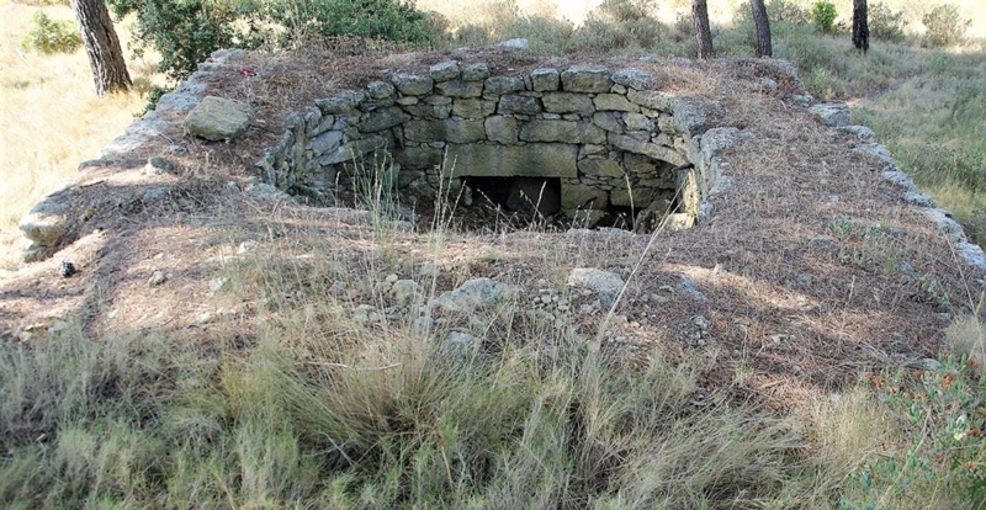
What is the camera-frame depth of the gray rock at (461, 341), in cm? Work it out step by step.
Opposite edges: (444, 340), (479, 344)
Physical size across the line of sight ≈ 14.9 cm
Size in the image = √((479 − 444)² + (344 − 340)²) = 35 px
Focal length ≈ 770 px
Depth = focal length × physical size ÷ size in the image = 770 × 14.9 ÷ 35 = 327.8 cm
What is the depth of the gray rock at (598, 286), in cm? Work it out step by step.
Opposite edges: (572, 270), (616, 297)
Physical size across the line of sight ≈ 25.8 cm
Size in the image = √((616 − 572)² + (297 − 270)²) = 52 px
Depth = focal length × physical size ÷ size in the image = 770 × 25.8 ÷ 52 = 382.0 cm
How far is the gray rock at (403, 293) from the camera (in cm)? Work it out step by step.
Opposite edges: (390, 292), (419, 292)
Physical size across the line of sight ≈ 13.5 cm
Size in the image = 419 − 390 = 29 px
Depth = focal length × physical size ÷ size in the image = 770 × 13.5 ÷ 29 = 358.4 cm
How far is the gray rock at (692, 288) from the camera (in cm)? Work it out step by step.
Opposite edges: (678, 278), (706, 301)
Physical size across the line of sight ≈ 18.6 cm
Size in the image = √((706 − 678)² + (301 − 278)²) = 36 px
Depth = focal length × physical size ÷ size in the image = 770 × 18.6 ÷ 36 = 397.8 cm
